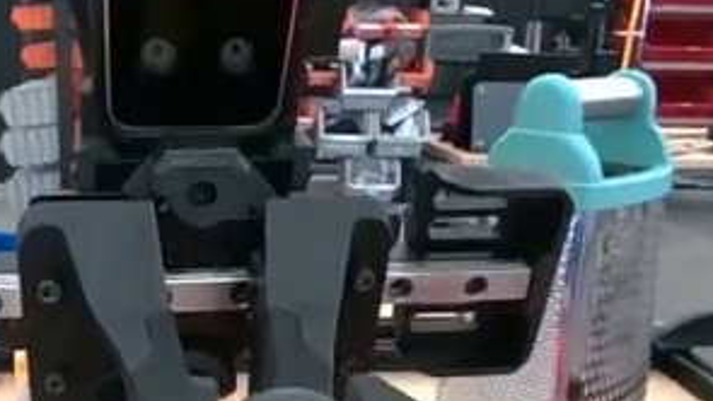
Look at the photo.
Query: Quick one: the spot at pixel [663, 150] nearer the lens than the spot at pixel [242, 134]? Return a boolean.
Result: False
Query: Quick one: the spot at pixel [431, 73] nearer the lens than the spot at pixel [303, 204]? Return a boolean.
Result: False
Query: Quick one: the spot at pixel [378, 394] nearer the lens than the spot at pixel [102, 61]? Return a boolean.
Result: True
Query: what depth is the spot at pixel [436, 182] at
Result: Roughly 20.0 centimetres from the viewpoint.
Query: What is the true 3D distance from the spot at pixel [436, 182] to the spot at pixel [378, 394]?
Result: Around 10.6 centimetres, point to point.
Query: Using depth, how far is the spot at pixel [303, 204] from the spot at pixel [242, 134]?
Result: Straight line: 3.8 centimetres.
